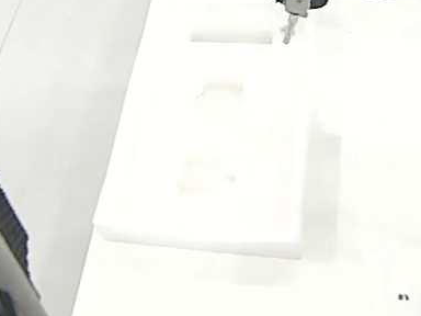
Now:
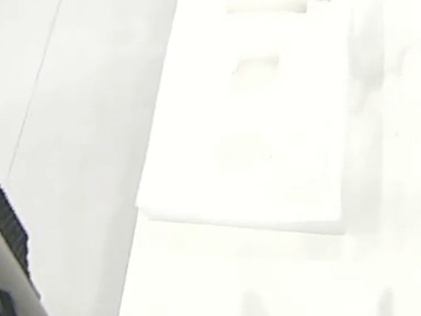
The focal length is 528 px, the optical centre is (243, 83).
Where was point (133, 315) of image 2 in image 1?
out of view
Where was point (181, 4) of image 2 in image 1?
[149, 28]
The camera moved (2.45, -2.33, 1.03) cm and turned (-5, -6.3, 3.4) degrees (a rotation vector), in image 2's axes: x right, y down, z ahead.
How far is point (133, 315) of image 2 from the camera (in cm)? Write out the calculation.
In image 1: out of view, so can't triangulate
Depth ≈ 50.7 cm
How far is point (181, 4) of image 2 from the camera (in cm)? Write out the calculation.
In image 1: (149, 28)
Lens distortion: small
Without the rotation = (149, 28) rotated by (5, 6.3, -3.4) degrees = (203, -14)
Disparity in x = 203 - 181 = 22 px
Pixels from centre = 203 - 243 = -40 px
Depth = (focal length × move right - pixels from centre × move ahead) / disparity = (528 × 2.45 - (-40) × 1.03) / 22 = (1293.6 - (-41.2)) / 22 = 1334.8 / 22 = 60.7 cm
